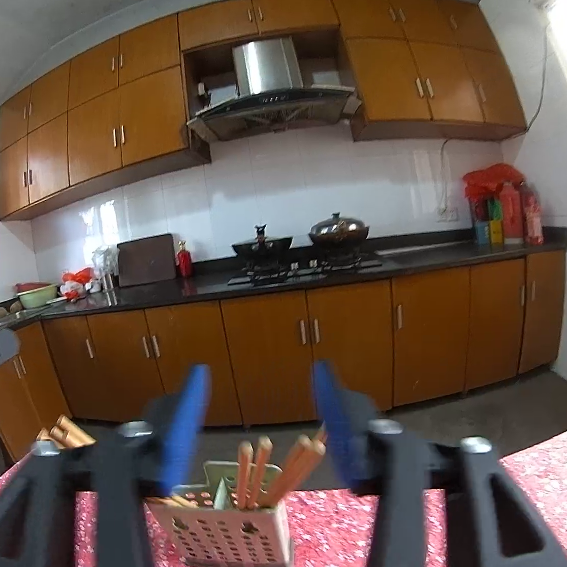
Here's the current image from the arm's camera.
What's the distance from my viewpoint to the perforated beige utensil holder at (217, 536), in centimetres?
Approx. 24.1 cm.
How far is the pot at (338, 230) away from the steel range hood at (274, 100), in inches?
Approx. 28.2 in.
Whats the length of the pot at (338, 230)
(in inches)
Approx. 11.6 in.
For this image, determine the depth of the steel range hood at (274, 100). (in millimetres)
Approx. 1318 mm.
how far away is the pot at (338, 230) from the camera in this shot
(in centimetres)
Approx. 146.0 cm.
